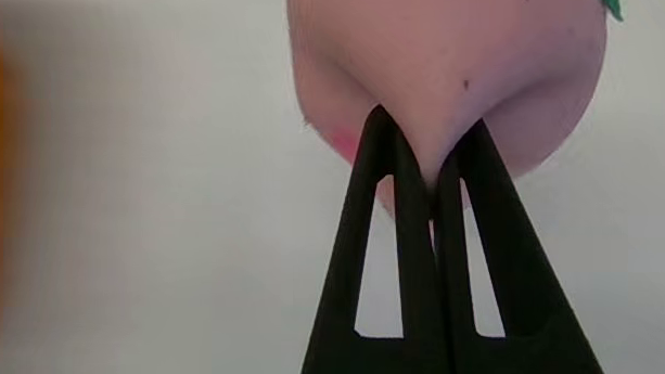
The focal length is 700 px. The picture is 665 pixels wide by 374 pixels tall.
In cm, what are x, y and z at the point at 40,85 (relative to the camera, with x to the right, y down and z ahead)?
(-14.3, -5.0, 34.6)

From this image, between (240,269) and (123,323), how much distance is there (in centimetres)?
6.2

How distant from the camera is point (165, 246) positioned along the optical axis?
32.6 cm

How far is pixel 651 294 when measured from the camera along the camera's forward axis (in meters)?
0.28

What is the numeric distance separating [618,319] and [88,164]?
24.6 cm

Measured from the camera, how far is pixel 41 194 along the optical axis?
34.2 cm

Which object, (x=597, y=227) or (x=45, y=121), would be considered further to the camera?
(x=45, y=121)

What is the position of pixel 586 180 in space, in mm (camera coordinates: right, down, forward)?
(105, -3, 286)

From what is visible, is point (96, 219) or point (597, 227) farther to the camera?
point (96, 219)

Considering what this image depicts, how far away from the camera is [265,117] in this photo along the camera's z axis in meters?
0.32

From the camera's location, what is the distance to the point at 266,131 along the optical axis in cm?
31.8

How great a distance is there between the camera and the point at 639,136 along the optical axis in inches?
11.13

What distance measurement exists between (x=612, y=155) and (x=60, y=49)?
26.2 centimetres

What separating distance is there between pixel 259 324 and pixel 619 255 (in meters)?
0.15

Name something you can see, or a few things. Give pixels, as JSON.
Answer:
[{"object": "small pink peach", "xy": [447, 11]}]

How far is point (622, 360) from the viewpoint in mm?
280

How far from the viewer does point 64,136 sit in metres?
0.34
